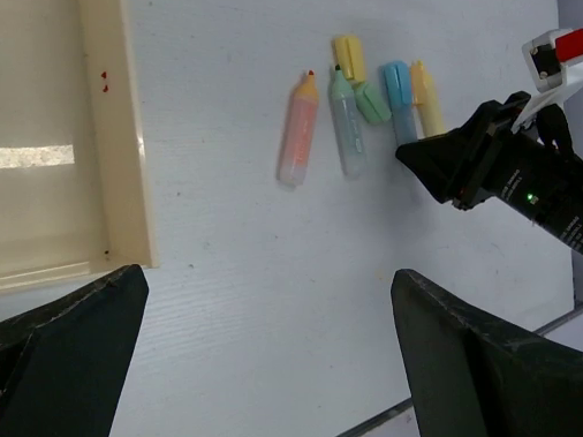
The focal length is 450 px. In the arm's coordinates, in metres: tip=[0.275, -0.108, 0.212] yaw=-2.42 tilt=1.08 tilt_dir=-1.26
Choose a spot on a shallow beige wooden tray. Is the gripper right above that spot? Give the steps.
Shallow beige wooden tray: pixel (36, 194)
Spot straight below the gripper: (106, 263)
Offset right in the picture ≈ -0.045 m
Offset up in the picture ≈ 0.043 m
Picture right, in the arm's axes = (cos(yaw), sin(yaw)) = (cos(-2.42), sin(-2.42)) = (-0.751, -0.661)
Picture up, in the arm's axes = (-sin(yaw), cos(yaw)) = (0.661, -0.751)
Move = offset right × picture right + offset up × picture up = -0.045 × (-0.751, -0.661) + 0.043 × (0.661, -0.751) = (0.062, -0.003) m
Goal = tip + move = (0.275, -0.108) + (0.062, -0.003) = (0.337, -0.111) m
Length of the move = √(0.062² + (-0.003)²) = 0.062 m
Lined up (within 0.02 m)? 0.062 ≥ 0.02, so no
